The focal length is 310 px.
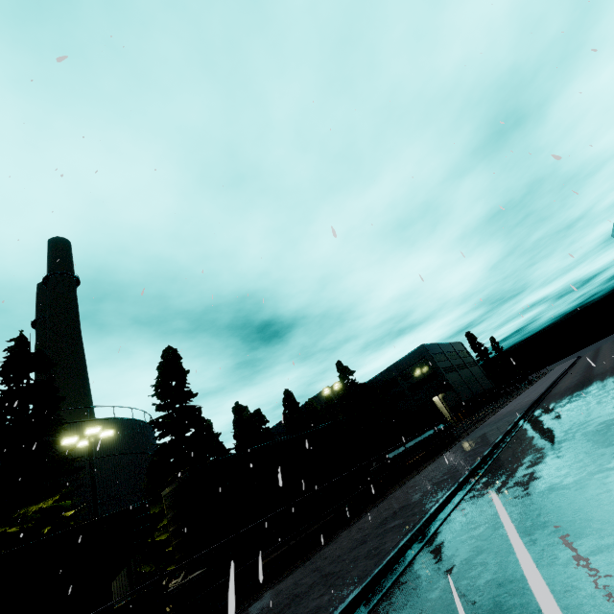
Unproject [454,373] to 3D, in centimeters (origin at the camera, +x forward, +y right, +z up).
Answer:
(6281, 3013, -1364)

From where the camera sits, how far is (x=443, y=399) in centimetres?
5216

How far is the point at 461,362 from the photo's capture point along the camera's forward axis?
70.4 meters

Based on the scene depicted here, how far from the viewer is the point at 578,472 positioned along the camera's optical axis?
8117mm

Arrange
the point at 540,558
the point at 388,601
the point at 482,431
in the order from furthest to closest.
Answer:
1. the point at 482,431
2. the point at 388,601
3. the point at 540,558

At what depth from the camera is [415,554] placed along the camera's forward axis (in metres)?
8.10

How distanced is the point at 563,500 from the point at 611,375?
21201mm

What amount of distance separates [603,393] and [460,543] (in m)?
15.4

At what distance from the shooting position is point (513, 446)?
15109mm

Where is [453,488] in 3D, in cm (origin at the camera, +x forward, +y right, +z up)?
(1164, 555, -689)

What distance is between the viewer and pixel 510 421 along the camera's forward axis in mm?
22000

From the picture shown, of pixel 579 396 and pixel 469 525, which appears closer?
pixel 469 525

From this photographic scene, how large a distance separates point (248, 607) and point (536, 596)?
1446cm

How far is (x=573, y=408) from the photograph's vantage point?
671 inches

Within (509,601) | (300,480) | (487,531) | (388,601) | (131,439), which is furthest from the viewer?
(131,439)

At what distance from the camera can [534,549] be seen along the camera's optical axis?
5.71 m

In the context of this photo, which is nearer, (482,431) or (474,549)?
(474,549)

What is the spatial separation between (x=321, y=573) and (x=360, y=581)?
2.97 metres

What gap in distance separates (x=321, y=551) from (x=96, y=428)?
13702mm

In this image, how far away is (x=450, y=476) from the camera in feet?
46.5

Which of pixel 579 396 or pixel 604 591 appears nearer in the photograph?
pixel 604 591

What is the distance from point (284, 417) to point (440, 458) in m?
29.3

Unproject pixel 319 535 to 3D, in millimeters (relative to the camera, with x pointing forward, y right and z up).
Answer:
(15062, 635, -11226)
